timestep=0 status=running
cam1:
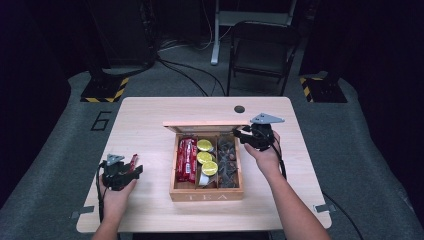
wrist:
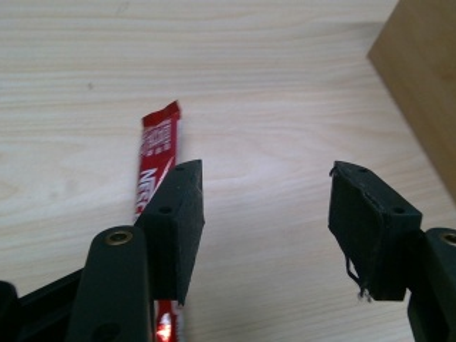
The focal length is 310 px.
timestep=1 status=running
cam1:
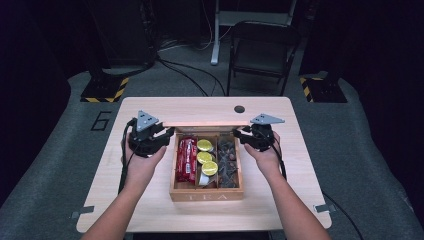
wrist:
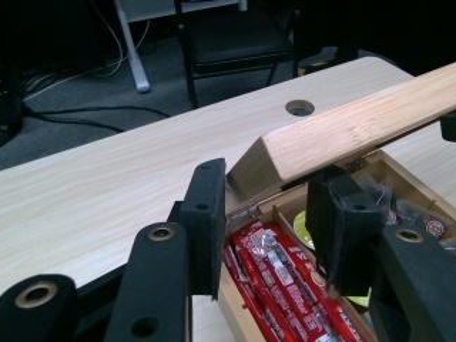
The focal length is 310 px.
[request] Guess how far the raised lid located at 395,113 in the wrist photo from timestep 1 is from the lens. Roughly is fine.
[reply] 9 cm
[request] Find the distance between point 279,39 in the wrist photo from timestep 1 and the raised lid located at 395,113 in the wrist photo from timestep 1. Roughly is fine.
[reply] 122 cm
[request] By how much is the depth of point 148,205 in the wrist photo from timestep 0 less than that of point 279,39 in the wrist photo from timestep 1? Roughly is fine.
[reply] 112 cm
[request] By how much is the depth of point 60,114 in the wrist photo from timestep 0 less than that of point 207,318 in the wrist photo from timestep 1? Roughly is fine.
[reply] 12 cm
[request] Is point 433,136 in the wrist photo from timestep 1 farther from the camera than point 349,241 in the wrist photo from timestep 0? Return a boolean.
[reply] true
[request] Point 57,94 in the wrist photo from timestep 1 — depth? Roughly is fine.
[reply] 183 cm
